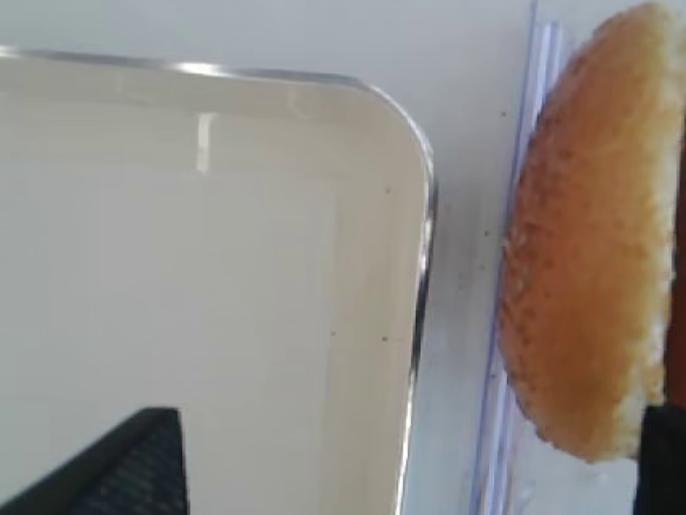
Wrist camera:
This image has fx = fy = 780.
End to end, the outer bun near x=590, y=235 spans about 8.3 centimeters.
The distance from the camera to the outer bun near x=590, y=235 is 13.1 centimeters.
